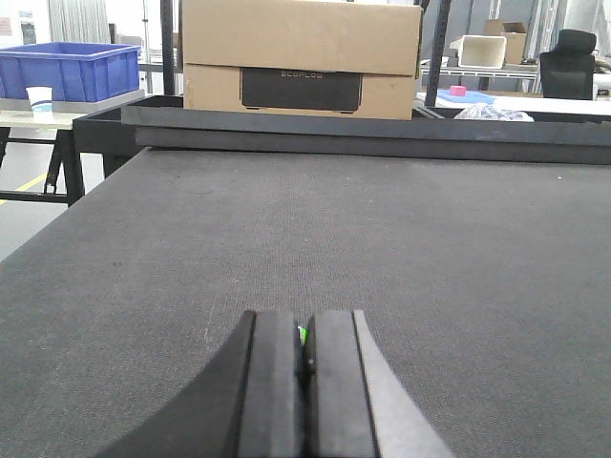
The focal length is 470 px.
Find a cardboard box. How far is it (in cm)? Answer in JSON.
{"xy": [265, 56], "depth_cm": 90.4}
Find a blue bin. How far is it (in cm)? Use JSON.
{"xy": [83, 72], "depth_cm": 142.2}
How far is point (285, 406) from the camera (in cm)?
7.8
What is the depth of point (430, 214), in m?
0.655
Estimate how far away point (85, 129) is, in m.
1.291
